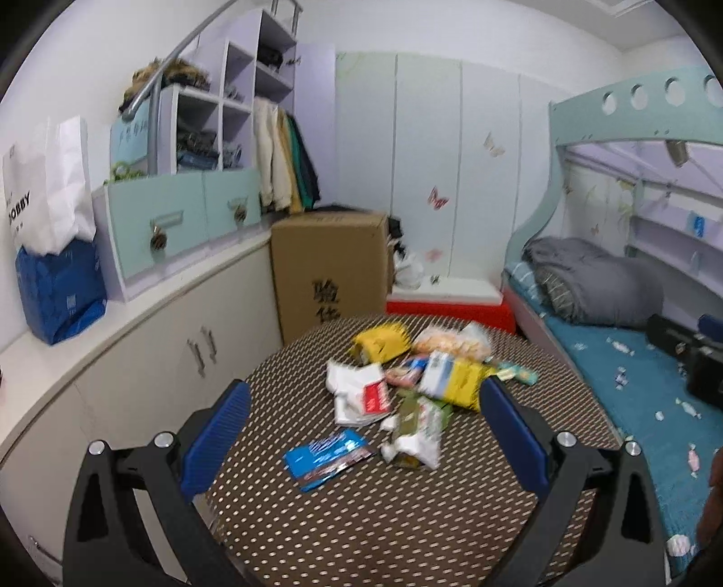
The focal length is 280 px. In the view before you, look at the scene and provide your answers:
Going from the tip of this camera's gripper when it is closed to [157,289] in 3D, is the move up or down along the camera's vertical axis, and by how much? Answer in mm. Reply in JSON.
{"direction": "up", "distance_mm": 66}

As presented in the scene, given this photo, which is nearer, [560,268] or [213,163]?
[213,163]

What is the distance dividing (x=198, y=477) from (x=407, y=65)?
193.4 cm

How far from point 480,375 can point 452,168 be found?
1.510m

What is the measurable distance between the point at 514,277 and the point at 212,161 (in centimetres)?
171.3

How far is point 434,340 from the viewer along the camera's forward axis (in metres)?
0.429

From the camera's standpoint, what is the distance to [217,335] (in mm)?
772

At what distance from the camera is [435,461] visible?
0.258 meters

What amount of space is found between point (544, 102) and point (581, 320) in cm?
139.6

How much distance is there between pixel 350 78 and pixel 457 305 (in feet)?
5.024

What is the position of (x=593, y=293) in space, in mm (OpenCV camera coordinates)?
(1104, -38, 990)

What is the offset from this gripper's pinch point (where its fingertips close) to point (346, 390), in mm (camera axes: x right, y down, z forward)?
(-21, 84, 227)

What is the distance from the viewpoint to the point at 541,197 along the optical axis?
1.440m

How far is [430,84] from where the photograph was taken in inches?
49.88

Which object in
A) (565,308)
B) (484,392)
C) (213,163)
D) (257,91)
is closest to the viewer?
(484,392)

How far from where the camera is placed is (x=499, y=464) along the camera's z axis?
248 mm

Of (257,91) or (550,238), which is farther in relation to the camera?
(550,238)

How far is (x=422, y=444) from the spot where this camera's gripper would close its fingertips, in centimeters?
18.4

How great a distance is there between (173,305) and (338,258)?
0.629 metres

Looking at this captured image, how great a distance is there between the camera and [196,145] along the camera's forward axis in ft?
2.235

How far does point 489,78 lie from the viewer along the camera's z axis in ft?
3.848

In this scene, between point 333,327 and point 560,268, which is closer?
point 333,327

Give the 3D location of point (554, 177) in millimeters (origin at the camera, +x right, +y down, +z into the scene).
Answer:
(1237, -806, 1349)

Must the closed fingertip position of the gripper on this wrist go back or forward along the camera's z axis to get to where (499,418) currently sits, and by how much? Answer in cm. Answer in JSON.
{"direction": "back", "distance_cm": 4.3}

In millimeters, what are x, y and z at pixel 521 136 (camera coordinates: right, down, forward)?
(990, -1037, 1301)

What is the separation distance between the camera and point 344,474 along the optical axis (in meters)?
0.254

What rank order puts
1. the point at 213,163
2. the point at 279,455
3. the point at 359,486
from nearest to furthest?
1. the point at 359,486
2. the point at 279,455
3. the point at 213,163
